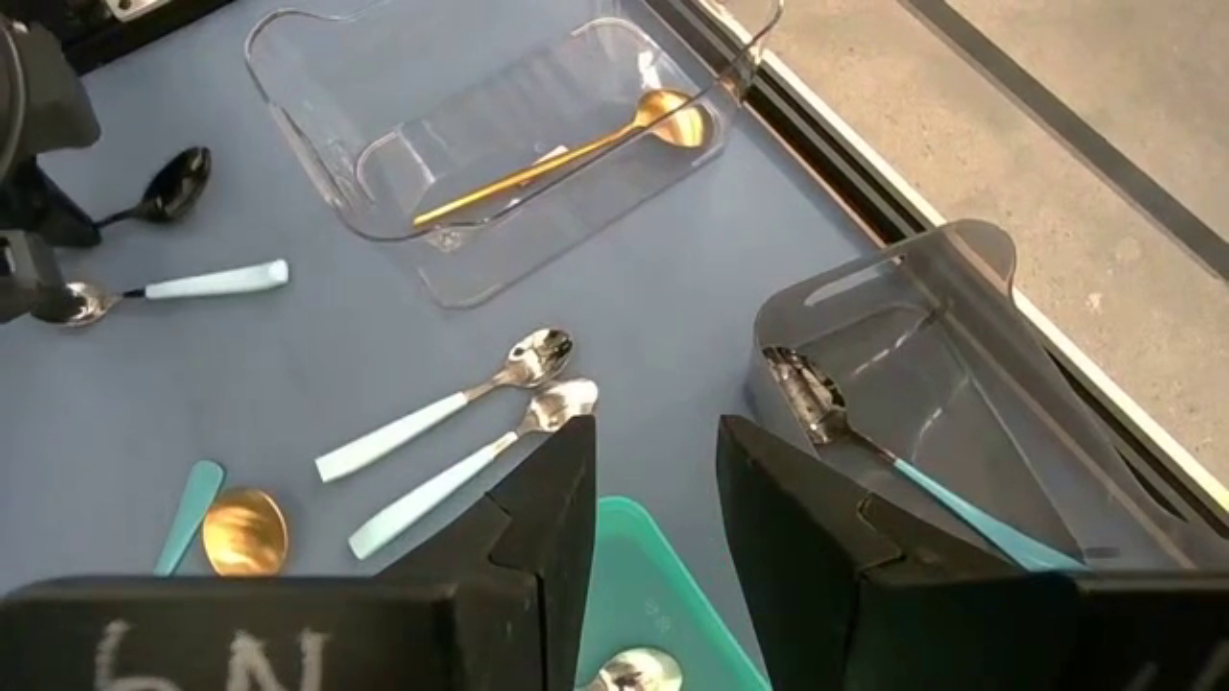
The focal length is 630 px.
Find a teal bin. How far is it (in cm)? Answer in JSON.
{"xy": [646, 611], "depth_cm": 32.0}
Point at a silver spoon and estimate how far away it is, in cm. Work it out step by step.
Location: (540, 356)
Edges: (327, 481), (571, 338)
Size in the image = √((571 − 327)² + (481 − 338)²) = 283 px
Physical size ≈ 15.4 cm
Distance = focal length × physical size ÷ size in the image = 630 × 15.4 ÷ 283 = 34.3 cm
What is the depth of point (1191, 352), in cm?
121.5
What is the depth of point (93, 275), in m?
0.397
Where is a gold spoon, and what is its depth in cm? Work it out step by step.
Location: (244, 530)
Edges: (204, 531), (287, 531)
Size in the image = 287 − 204 = 83 px
Physical size ≈ 4.4 cm
Distance = focal length × physical size ÷ size in the image = 630 × 4.4 ÷ 83 = 33.4 cm
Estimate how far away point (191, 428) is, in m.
0.360
